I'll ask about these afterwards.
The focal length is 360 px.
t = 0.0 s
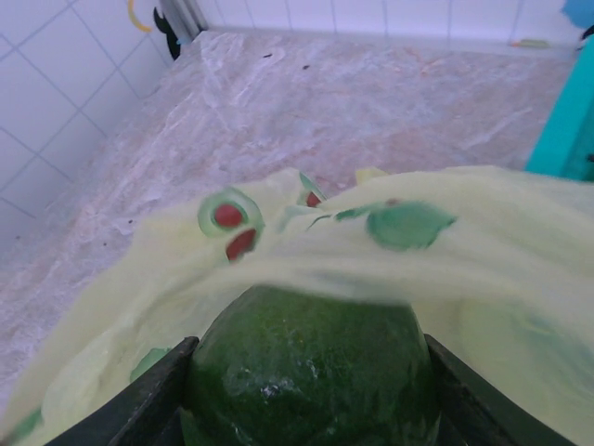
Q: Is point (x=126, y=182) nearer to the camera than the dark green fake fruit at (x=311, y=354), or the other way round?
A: the dark green fake fruit at (x=311, y=354)
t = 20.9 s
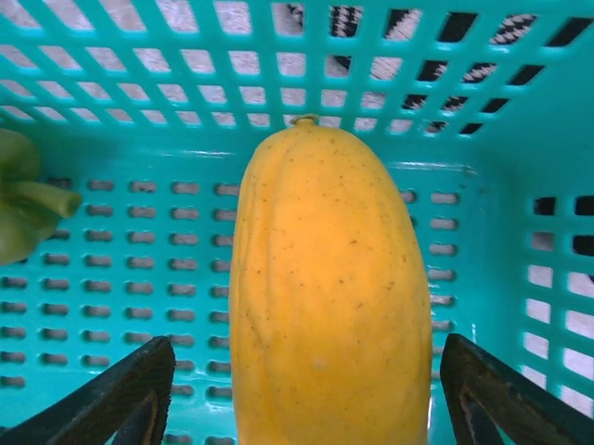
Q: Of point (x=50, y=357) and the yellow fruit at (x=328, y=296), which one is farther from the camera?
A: point (x=50, y=357)
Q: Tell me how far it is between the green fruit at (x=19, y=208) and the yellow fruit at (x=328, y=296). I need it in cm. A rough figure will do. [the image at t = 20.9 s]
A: 10 centimetres
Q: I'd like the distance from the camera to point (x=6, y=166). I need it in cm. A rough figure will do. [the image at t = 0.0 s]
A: 46 centimetres
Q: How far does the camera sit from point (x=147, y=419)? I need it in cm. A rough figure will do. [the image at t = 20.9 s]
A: 8 centimetres
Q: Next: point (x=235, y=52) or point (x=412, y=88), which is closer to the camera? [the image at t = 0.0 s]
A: point (x=412, y=88)
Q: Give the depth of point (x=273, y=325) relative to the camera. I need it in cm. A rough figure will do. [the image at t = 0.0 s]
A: 7 centimetres
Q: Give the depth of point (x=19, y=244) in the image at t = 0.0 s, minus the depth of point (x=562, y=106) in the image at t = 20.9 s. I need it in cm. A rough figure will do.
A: 34 centimetres
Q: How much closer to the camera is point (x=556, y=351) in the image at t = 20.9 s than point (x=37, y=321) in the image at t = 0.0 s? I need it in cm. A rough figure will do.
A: 25 centimetres
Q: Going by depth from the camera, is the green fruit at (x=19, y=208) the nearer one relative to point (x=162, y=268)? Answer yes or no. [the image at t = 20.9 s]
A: yes
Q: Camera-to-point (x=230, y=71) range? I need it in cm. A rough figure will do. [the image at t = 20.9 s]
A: 9 centimetres
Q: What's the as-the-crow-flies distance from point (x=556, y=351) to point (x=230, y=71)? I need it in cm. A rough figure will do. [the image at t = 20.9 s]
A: 12 centimetres
